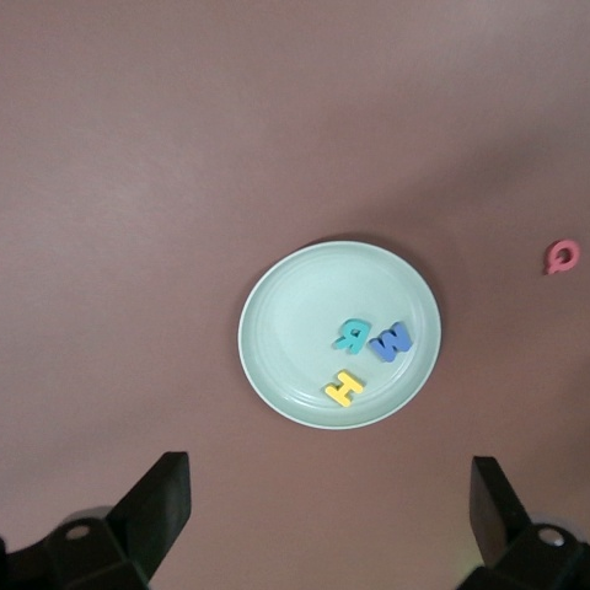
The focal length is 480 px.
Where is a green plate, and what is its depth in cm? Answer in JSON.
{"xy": [328, 283], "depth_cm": 47.3}
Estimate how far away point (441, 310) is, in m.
0.503
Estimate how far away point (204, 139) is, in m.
0.421
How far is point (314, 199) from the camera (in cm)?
45.0
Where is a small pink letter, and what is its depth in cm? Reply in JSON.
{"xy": [563, 252], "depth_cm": 50.0}
